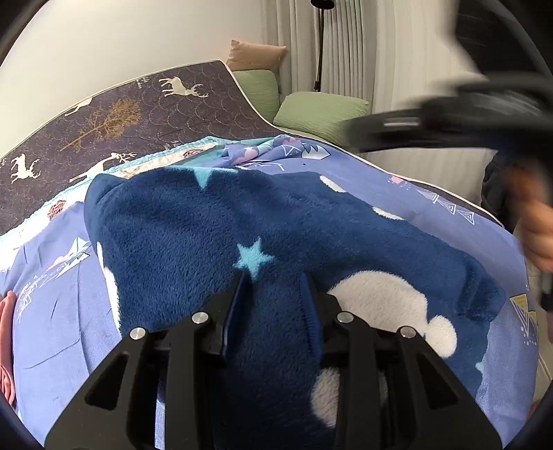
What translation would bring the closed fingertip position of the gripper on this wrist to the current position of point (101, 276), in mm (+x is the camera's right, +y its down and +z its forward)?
(-227, 33, 75)

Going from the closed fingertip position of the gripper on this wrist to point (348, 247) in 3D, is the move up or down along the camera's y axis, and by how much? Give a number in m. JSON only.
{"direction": "up", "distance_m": 0.020}

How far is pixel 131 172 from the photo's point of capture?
24.04 inches

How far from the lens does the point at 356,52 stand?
32.73 inches

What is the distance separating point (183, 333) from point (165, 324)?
0.033 meters

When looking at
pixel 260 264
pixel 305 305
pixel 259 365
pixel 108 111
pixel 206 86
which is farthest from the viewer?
pixel 206 86

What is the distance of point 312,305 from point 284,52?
1629 millimetres

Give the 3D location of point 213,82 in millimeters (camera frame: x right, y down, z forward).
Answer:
(-352, -813, 984)

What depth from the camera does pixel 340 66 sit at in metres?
0.958

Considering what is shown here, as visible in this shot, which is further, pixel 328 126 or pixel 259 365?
pixel 328 126

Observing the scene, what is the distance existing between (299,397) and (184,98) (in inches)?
47.41

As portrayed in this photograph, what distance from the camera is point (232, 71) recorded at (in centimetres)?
107.9

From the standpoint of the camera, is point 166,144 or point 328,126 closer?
point 166,144

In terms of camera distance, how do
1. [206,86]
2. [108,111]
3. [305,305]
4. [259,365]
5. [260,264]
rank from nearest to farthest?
[259,365], [305,305], [260,264], [108,111], [206,86]

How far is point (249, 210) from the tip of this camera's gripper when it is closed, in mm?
53

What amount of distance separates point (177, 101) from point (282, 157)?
2.603 ft

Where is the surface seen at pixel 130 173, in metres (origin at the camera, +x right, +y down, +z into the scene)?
(-0.505, -0.180, 0.606)

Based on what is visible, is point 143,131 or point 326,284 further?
point 143,131

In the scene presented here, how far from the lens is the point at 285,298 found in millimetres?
104

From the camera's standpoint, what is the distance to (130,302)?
95 mm

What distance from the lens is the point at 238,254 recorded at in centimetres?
12.5

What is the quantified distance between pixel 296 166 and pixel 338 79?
98.6cm

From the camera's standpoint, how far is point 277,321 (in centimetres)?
9.3

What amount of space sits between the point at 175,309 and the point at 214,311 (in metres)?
0.031

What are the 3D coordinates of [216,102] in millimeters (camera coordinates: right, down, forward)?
(-308, -650, 975)

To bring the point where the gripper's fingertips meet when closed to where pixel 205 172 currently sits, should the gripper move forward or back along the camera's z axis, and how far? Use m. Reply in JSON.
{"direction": "forward", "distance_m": 0.036}

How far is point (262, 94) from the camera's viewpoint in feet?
3.849
